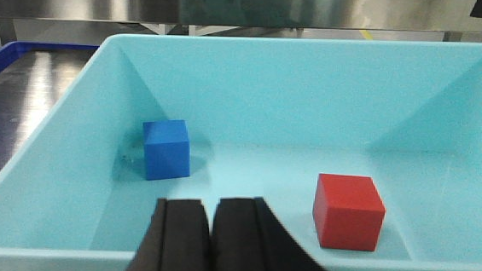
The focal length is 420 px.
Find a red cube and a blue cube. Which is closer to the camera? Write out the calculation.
Red cube: at (348, 210), depth ≈ 25.5 cm
Blue cube: at (166, 149), depth ≈ 32.4 cm
Comparison: 25.5 < 32.4
Closer to the camera: red cube
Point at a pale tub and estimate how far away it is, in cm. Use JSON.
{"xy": [64, 169], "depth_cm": 23.5}
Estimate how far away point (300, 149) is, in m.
0.378
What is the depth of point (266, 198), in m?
0.317
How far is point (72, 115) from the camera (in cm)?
24.8
